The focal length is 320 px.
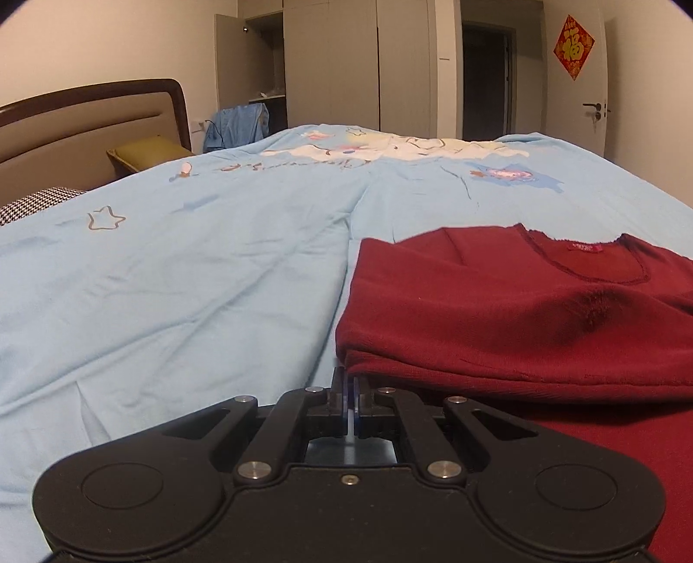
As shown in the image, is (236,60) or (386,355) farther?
(236,60)

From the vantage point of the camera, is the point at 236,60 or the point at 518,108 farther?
the point at 518,108

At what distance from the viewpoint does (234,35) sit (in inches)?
83.62

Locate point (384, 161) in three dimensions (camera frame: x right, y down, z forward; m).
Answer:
(0.083, -0.355, 0.788)

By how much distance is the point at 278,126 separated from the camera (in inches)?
107.21

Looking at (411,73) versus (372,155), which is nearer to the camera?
(372,155)

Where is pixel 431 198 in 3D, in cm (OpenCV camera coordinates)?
(12.4, -15.9, 48.8)

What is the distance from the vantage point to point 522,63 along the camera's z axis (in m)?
2.76

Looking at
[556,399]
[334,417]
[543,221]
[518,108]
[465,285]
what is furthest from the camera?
[518,108]

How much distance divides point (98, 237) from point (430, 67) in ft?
9.11

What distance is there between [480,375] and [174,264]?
295mm

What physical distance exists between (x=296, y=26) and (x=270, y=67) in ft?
2.65

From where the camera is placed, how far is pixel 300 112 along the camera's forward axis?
2564 mm

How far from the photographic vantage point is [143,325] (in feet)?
0.66

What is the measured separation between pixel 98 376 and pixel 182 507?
167mm

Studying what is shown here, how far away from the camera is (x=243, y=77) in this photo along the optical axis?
2459 mm

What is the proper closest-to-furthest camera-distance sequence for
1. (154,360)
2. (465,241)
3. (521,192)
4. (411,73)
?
(154,360) → (465,241) → (521,192) → (411,73)

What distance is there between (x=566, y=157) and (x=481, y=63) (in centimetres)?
347.8

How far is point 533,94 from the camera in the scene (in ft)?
9.23

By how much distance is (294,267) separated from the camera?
0.866 ft

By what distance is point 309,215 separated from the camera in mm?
389

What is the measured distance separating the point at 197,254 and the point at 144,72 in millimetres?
2183

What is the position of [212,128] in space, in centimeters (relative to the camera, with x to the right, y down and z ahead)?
(-114.0, -138.8, 220.8)
